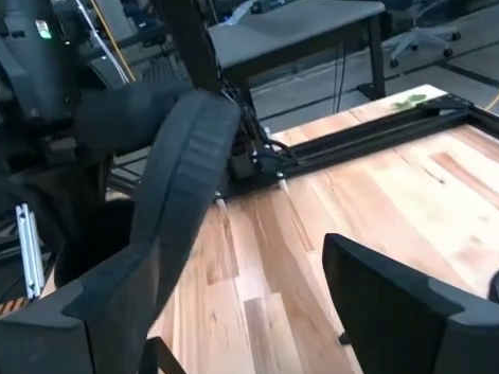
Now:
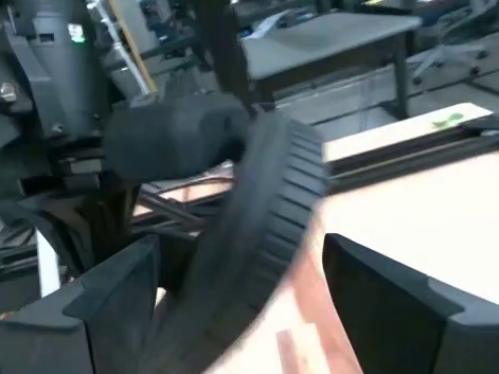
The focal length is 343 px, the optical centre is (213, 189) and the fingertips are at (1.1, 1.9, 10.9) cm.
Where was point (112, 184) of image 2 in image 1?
[86, 157]
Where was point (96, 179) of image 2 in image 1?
[73, 153]
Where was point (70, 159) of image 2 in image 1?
[47, 137]
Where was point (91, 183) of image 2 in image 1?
[68, 157]
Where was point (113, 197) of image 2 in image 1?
[88, 168]
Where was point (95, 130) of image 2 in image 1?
[67, 113]
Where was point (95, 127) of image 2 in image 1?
[67, 110]
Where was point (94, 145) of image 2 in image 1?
[68, 125]
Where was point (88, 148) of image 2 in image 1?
[62, 128]
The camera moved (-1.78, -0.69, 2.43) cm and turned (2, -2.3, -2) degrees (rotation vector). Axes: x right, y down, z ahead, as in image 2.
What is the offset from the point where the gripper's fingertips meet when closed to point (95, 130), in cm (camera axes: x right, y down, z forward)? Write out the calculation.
Same point in image 1: (67, 113)
Lens distortion: small
Corrected for the turn = (67, 113) rotated by (-2, 2.3, 2) degrees = (86, 122)
Disparity in x = 86 - 95 = -9 px, too small to triangulate
Depth by eye ≈ 15.7 cm
Right of the camera = (x - centre x) × depth / focal length = (95 - 213) × 15.7 / 343 = -5.4 cm
Down from the camera = (y - centre y) × depth / focal length = (130 - 189) × 15.7 / 343 = -2.7 cm
Offset = (right, down, depth) - fingertips = (-5.4, -2.7, 15.7) - (1.1, 1.9, 10.9) = (-6.5, -4.6, 4.8) cm
Between the fingers? no
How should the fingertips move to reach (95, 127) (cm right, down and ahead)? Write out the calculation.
Same point in image 1: (67, 110)
Lens distortion: small
Corrected for the turn = (67, 110) rotated by (-2, 2.3, 2) degrees = (87, 119)
Disparity in x = 87 - 95 = -8 px, too small to triangulate
Depth by eye ≈ 15.7 cm
Right of the camera = (x - centre x) × depth / focal length = (95 - 213) × 15.7 / 343 = -5.4 cm
Down from the camera = (y - centre y) × depth / focal length = (127 - 189) × 15.7 / 343 = -2.8 cm
Offset = (right, down, depth) - fingertips = (-5.4, -2.8, 15.7) - (1.1, 1.9, 10.9) = (-6.5, -4.7, 4.8) cm
Between the fingers? no
